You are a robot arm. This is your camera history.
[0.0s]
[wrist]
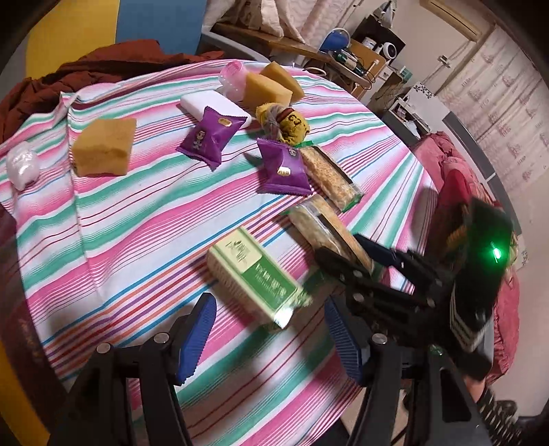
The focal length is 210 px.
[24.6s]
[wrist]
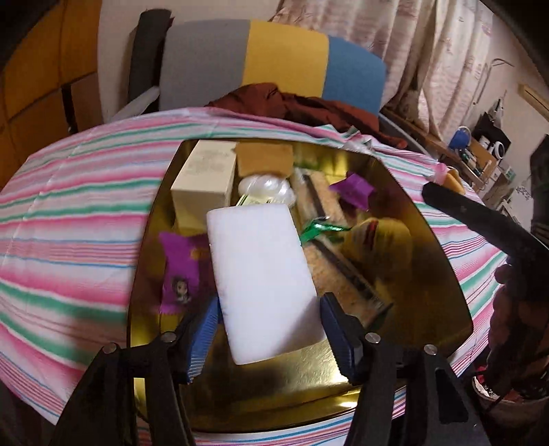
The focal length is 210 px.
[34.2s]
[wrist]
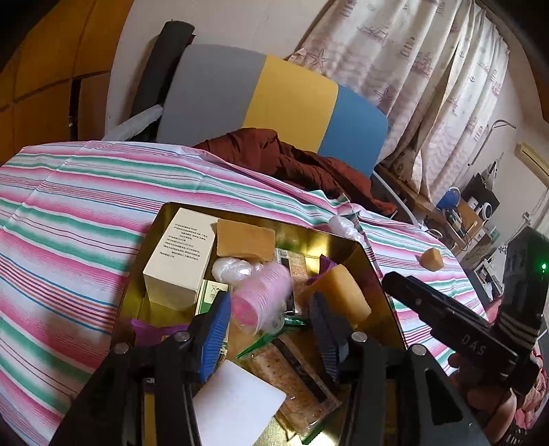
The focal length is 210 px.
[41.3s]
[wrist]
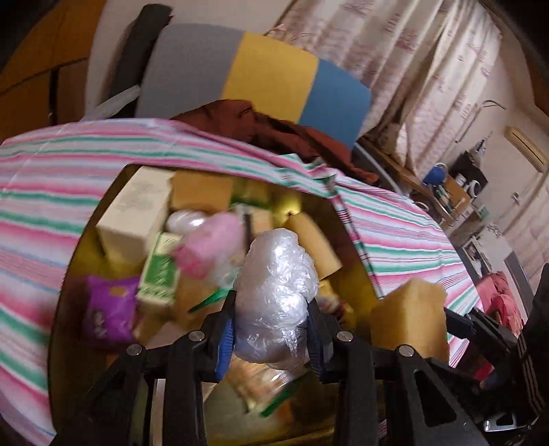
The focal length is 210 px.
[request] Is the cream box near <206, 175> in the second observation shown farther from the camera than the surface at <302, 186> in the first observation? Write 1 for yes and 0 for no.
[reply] 0
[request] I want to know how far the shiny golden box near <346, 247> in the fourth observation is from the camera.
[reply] ~24.3 cm
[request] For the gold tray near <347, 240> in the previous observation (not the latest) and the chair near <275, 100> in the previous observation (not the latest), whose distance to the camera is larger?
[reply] the chair
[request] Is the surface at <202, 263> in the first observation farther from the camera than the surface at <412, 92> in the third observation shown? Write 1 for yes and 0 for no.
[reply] 0
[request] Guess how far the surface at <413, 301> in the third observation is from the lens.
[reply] ~13.1 cm
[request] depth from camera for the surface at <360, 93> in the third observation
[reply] ~94.4 cm
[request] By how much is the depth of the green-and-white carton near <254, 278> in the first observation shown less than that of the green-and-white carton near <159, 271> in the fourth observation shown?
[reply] 2.2 cm
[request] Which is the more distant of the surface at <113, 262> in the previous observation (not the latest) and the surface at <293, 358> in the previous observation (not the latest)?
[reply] the surface at <113, 262> in the previous observation (not the latest)
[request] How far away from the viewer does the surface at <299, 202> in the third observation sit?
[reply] ~43.0 cm
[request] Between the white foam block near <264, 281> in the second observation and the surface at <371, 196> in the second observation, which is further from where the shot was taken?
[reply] the surface at <371, 196> in the second observation
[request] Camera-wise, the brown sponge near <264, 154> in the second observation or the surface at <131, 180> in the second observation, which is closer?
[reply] the brown sponge near <264, 154> in the second observation
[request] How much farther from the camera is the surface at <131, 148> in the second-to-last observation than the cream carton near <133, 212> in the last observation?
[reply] 20.8 cm
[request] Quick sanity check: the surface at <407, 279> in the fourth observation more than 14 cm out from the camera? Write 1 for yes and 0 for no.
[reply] 1
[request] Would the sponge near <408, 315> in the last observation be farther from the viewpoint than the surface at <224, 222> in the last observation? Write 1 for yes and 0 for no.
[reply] 0
